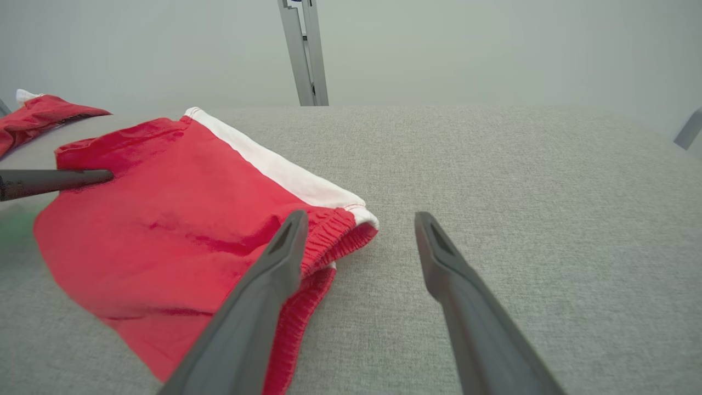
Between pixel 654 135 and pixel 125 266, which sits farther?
pixel 654 135

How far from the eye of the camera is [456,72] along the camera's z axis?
24.85 inches

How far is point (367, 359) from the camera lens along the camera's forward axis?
0.143 meters

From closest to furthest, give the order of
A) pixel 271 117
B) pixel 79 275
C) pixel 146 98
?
1. pixel 79 275
2. pixel 271 117
3. pixel 146 98

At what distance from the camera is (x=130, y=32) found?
2.094 feet

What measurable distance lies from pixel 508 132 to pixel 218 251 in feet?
1.036

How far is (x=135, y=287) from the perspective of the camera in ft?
0.559

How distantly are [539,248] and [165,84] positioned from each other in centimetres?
89.1

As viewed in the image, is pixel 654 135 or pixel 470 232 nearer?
pixel 470 232

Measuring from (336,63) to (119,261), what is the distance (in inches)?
23.54

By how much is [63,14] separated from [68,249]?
80.3 centimetres

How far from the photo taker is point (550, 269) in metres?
0.171

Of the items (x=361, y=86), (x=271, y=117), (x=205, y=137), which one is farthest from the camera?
(x=361, y=86)

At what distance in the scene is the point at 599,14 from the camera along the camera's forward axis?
1.724ft

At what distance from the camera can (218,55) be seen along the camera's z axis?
0.658m

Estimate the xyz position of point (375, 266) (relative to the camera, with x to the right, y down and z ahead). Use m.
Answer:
(0.017, 0.047, 0.180)

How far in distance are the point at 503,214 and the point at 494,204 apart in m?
0.012

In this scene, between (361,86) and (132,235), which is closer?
(132,235)

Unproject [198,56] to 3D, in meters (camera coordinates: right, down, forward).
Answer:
(-0.379, -0.346, 0.664)

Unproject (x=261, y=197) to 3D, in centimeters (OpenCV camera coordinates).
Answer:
(-7.2, 0.2, 22.1)

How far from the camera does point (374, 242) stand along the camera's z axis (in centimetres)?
19.4

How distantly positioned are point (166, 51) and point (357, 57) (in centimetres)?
47.8

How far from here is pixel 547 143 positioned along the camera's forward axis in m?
0.281
